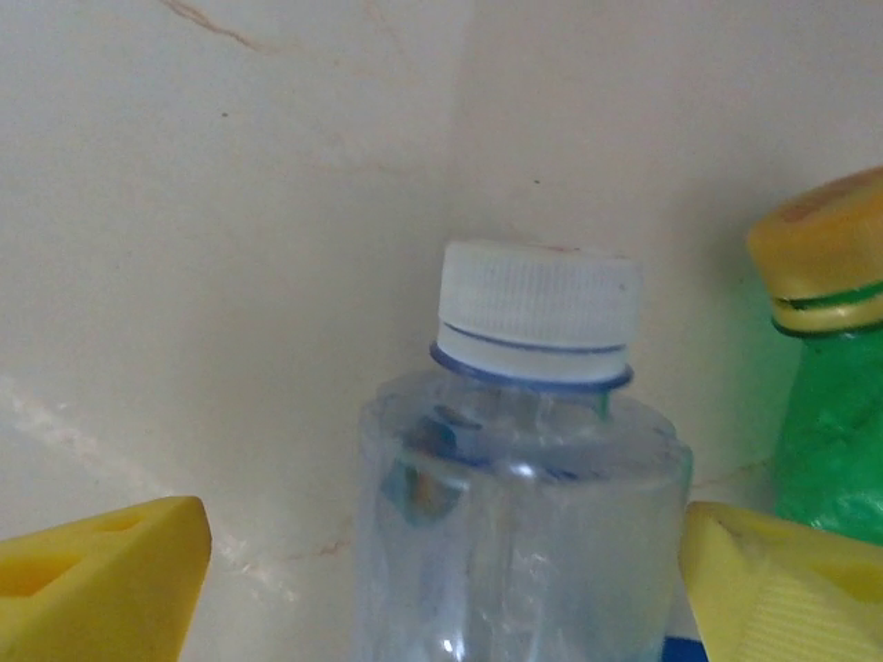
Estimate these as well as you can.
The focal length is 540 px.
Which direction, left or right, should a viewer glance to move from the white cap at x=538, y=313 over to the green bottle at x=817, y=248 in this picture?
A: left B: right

B

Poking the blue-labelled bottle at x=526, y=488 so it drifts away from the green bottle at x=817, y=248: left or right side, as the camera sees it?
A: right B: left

A

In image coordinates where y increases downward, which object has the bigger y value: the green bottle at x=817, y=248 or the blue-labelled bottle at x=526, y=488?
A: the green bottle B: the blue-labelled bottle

B

